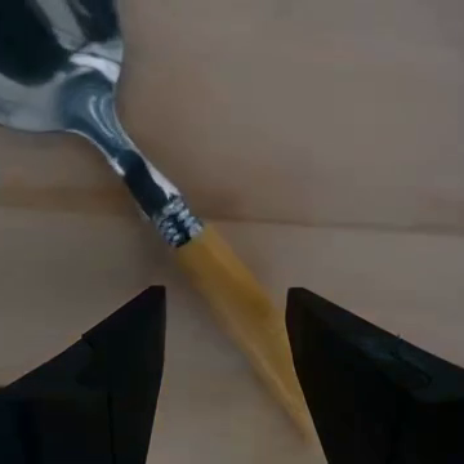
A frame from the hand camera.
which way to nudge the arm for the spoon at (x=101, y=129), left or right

To grasp the spoon at (x=101, y=129), the jaws have to slide left.

